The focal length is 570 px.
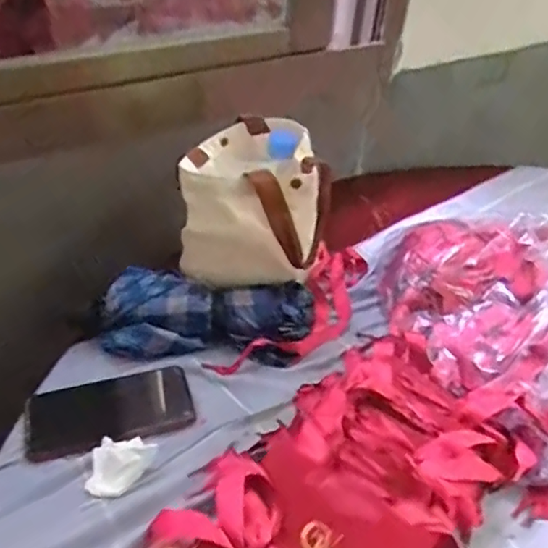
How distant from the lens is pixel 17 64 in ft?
1.927

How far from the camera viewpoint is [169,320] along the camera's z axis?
0.633 metres

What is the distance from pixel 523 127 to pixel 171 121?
772 mm

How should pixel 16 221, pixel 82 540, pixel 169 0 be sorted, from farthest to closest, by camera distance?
pixel 169 0, pixel 16 221, pixel 82 540

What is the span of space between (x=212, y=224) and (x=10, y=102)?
25.2 centimetres

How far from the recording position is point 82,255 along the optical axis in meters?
0.908

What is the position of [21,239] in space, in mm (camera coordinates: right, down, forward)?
(-364, -50, 822)

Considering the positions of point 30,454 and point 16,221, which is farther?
point 16,221

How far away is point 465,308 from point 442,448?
0.209m

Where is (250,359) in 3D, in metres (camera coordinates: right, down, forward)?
(-0.026, 0.096, 0.640)

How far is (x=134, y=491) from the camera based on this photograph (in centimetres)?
52.5

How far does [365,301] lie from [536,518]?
308 mm

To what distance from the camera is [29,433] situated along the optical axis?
0.565m

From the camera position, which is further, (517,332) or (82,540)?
(517,332)

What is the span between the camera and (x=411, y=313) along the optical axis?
26.66 inches

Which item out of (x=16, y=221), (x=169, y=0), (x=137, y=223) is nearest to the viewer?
(x=16, y=221)

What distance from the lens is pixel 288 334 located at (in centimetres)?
65.0

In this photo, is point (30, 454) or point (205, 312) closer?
point (30, 454)

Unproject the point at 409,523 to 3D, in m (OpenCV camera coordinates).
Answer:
(0.099, 0.182, 0.419)

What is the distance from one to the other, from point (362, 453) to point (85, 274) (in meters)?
0.589

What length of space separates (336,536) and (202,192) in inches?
13.96

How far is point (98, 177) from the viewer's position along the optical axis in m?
0.801

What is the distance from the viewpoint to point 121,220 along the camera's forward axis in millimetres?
892
